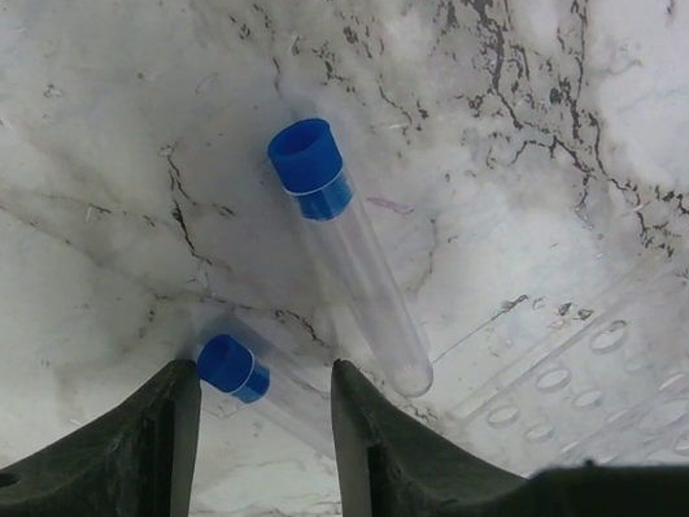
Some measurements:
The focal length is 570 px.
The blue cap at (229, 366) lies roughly 1 centimeter from the fingertips.
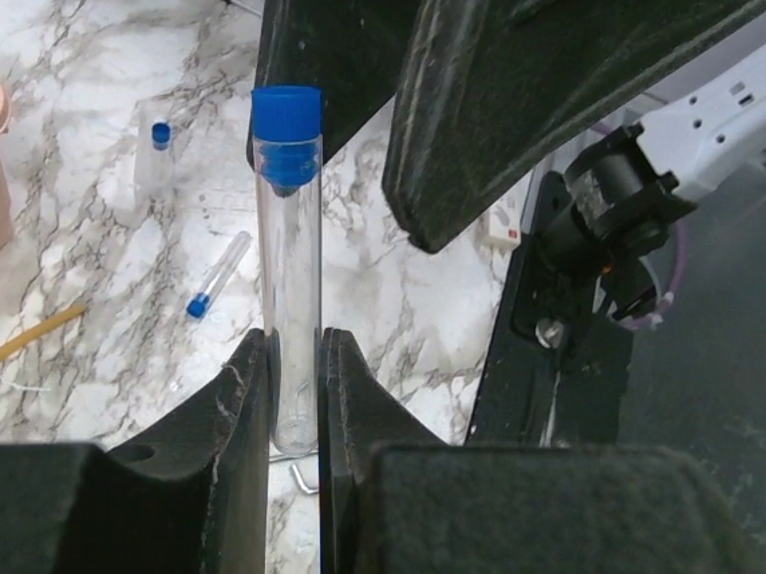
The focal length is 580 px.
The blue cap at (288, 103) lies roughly 7 centimeters from the fingertips.
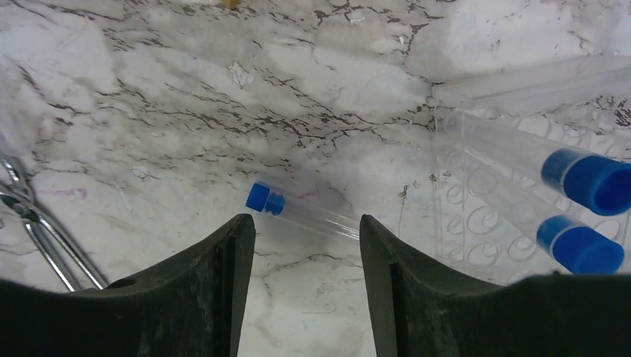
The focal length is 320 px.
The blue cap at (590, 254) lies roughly 10 centimeters from the fingertips.
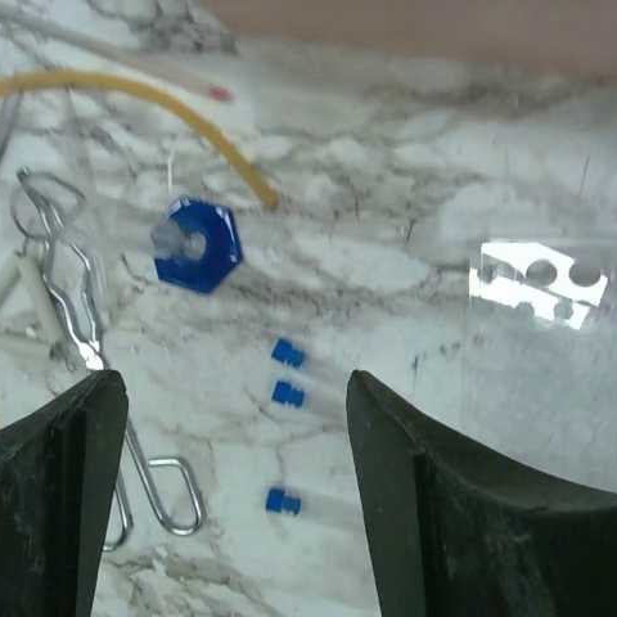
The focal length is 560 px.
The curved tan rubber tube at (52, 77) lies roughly 27 centimeters from the fingertips.
